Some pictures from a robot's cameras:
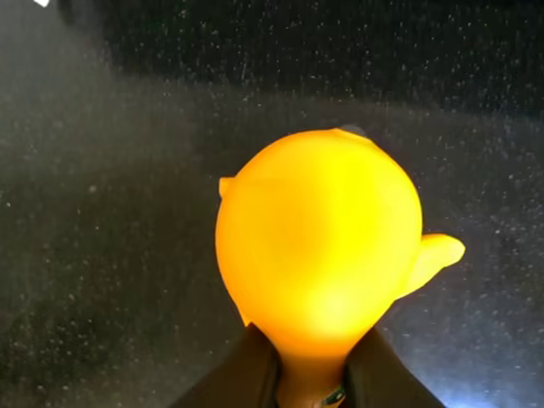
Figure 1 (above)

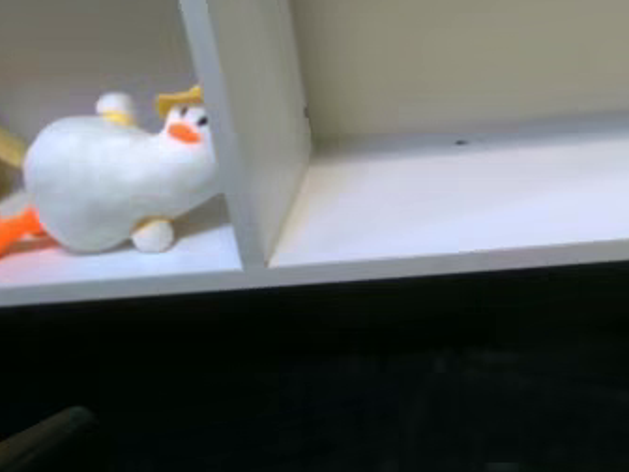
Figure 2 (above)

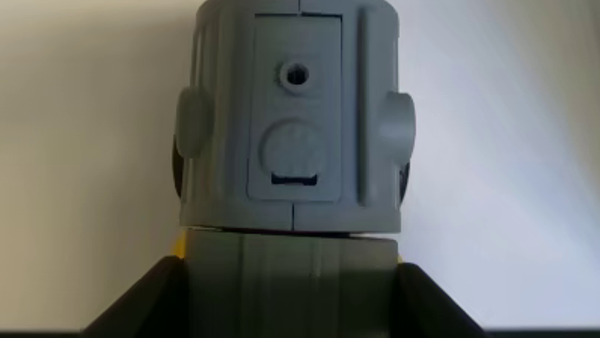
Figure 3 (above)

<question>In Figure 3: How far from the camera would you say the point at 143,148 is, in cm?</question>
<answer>16.9 cm</answer>
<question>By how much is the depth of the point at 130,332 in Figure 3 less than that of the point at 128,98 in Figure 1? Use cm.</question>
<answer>18.3 cm</answer>
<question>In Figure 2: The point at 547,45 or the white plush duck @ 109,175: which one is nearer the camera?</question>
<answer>the white plush duck @ 109,175</answer>
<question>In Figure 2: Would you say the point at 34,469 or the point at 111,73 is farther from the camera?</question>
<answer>the point at 111,73</answer>
